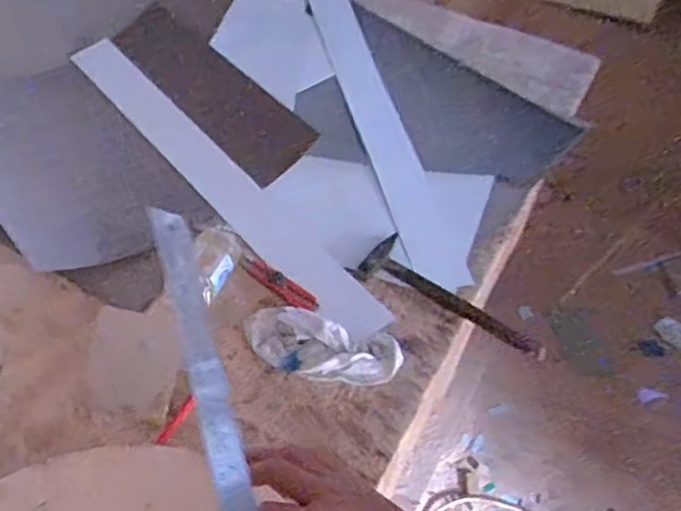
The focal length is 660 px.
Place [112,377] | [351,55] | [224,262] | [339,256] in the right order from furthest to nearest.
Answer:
[351,55] > [339,256] > [224,262] > [112,377]

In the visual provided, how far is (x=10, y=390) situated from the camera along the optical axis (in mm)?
785

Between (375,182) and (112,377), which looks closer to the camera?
(112,377)

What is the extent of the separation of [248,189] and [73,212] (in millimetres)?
304

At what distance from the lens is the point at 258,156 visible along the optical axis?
1.19 metres

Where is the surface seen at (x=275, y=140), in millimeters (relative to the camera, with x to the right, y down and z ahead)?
(-116, -198, 1187)

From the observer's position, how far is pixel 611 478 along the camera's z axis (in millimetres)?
1481

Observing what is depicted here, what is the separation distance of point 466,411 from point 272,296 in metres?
0.87

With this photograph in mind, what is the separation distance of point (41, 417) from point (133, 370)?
0.413ft

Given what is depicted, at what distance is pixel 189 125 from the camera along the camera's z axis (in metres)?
1.16

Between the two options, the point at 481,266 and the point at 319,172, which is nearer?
the point at 481,266

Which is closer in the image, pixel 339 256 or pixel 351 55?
pixel 339 256

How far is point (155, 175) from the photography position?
1.02 meters

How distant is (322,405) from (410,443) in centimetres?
80.1

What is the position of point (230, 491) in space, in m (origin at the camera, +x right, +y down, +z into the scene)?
(-0.079, 0.169, 0.450)

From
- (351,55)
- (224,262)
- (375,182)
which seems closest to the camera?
(224,262)

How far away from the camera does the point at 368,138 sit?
3.730ft

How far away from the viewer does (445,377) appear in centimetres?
157.7

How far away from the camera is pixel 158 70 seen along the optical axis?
1209mm

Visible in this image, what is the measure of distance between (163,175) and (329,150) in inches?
11.43

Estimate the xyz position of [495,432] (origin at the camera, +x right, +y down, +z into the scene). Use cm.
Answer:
(37.5, 43.0, 158.0)

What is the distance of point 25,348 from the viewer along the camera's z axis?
2.690 feet

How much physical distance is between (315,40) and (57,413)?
836 millimetres
